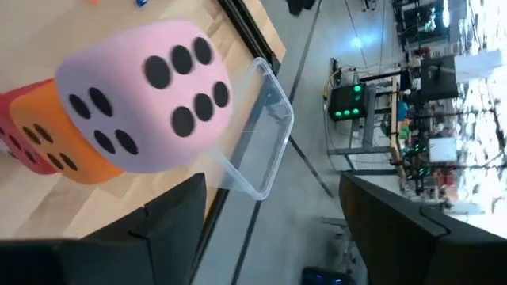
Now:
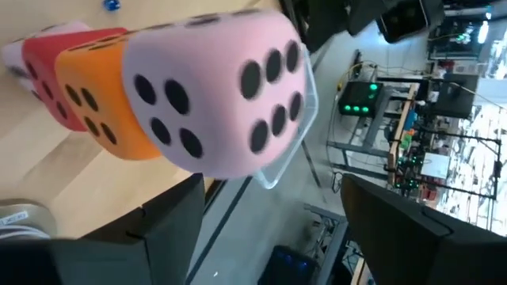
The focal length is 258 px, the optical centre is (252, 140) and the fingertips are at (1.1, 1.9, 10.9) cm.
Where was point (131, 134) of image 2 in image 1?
[88, 157]
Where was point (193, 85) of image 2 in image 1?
[106, 85]
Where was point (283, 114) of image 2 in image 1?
[208, 101]
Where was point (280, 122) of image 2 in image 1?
[208, 109]
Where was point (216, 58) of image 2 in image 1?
[120, 59]
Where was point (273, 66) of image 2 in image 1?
[182, 60]
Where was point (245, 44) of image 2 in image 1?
[146, 44]
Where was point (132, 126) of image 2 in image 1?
[86, 148]
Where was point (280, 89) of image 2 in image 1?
[197, 80]
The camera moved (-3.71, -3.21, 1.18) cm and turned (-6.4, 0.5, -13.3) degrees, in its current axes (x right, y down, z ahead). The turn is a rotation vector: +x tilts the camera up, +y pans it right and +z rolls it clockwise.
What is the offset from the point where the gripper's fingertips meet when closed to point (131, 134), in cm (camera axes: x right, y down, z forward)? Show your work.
In image 1: (88, 157)
Lens distortion: small
With the camera's turn undone = (88, 157) rotated by (6.4, -0.5, 13.3) degrees = (87, 89)
Shift in y = 89 − 134 = -45 px
Pixels from centre = 89 − 140 = -51 px
Depth = (focal length × move down − pixels from centre × move ahead) ÷ shift = (258 × (-3.21) − (-51) × 1.18) ÷ (-45) = (-828.18 − (-60.18)) ÷ (-45) = -768 ÷ (-45) = 17.1 cm
Right of the camera = (x − centre x) × depth ÷ focal length = (131 − 252) × 17.1 ÷ 258 = -8.0 cm
Down from the camera = (y − centre y) × depth ÷ focal length = (134 − 140) × 17.1 ÷ 258 = -0.4 cm
Offset = (right, down, depth) − fingertips = (-8.0, -0.4, 17.1) − (1.1, 1.9, 10.9) = (-9.1, -2.3, 6.2) cm
Would the fingertips close on that exact spot? no
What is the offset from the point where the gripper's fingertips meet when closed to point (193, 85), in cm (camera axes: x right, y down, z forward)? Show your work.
In image 1: (106, 85)
Lens distortion: small
With the camera's turn undone = (106, 85) rotated by (6.4, -0.5, 13.3) degrees = (118, 20)
Shift in x = 118 − 193 = -75 px
Pixels from centre = 118 − 252 = -134 px
Depth = (focal length × move right − pixels from centre × move ahead) ÷ shift = (258 × (-3.71) − (-134) × 1.18) ÷ (-75) = (-957.18 − (-158.12)) ÷ (-75) = -799.06 ÷ (-75) = 10.7 cm
Right of the camera = (x − centre x) × depth ÷ focal length = (193 − 252) × 10.7 ÷ 258 = -2.4 cm
Down from the camera = (y − centre y) × depth ÷ focal length = (85 − 140) × 10.7 ÷ 258 = -2.3 cm
Offset = (right, down, depth) − fingertips = (-2.4, -2.3, 10.7) − (1.1, 1.9, 10.9) = (-3.5, -4.2, -0.2) cm
Would the fingertips close on that exact spot? no
